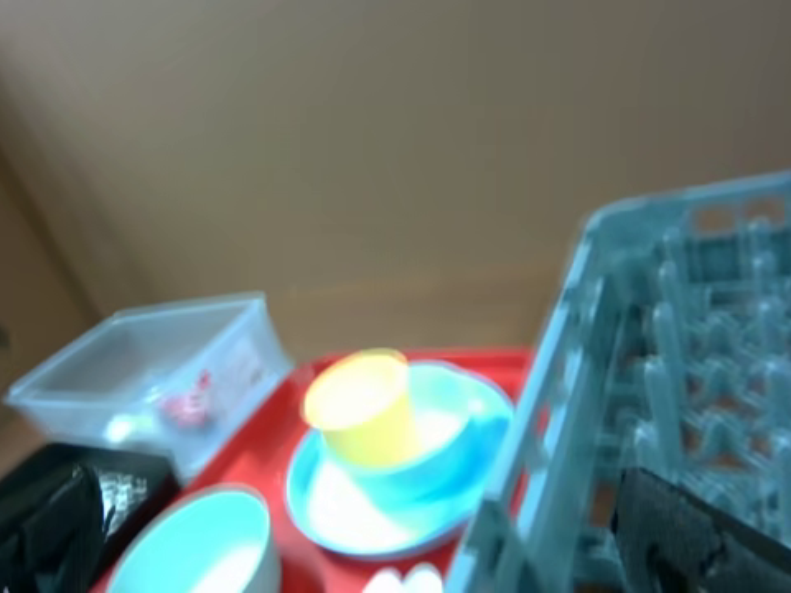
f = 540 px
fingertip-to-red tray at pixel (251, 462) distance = 43.9 centimetres
